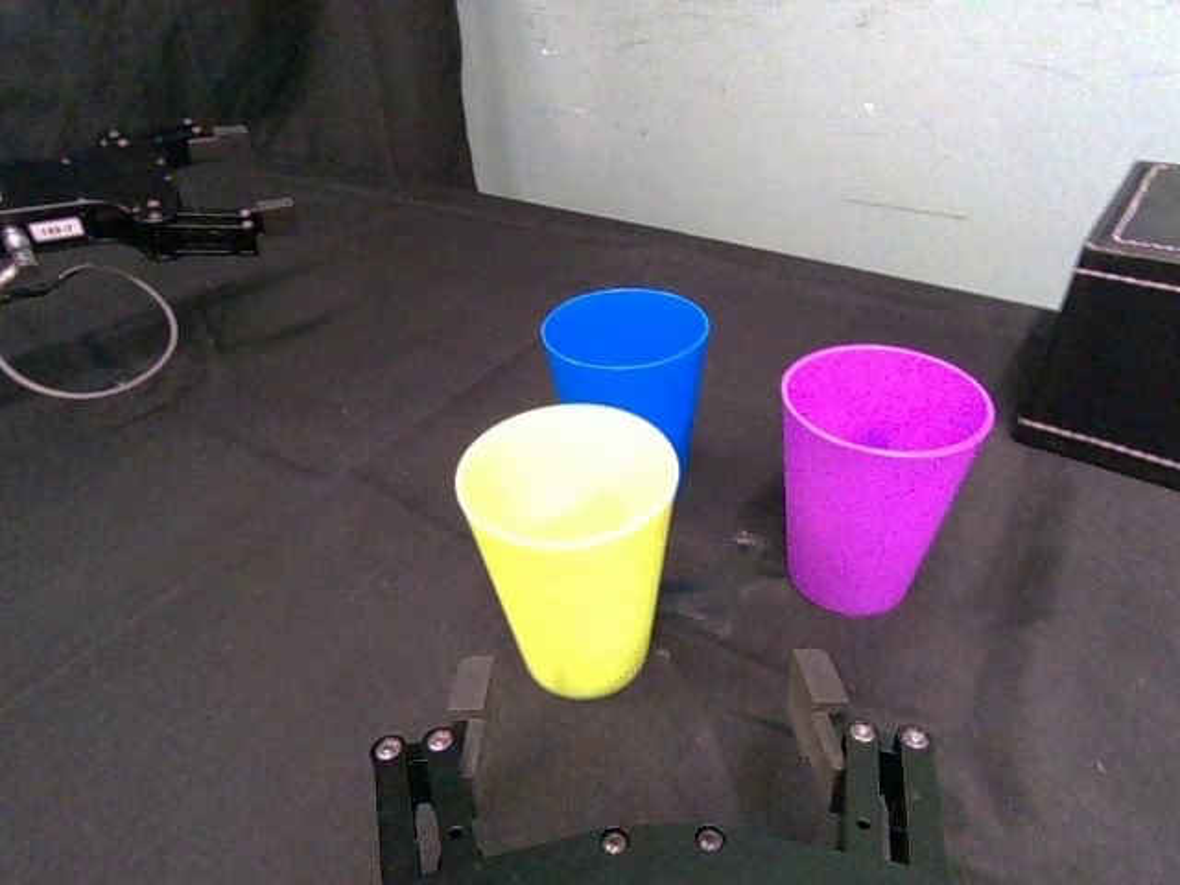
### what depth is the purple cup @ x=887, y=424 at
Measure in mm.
266 mm from the camera.

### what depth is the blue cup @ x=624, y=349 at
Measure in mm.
315 mm from the camera.

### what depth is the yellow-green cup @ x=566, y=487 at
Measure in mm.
241 mm from the camera.

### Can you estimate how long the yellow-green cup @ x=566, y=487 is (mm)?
It measures roughly 91 mm.

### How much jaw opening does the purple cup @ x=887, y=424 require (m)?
About 0.06 m across.

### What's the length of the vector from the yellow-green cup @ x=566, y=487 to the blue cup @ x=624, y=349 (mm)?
That's roughly 96 mm.

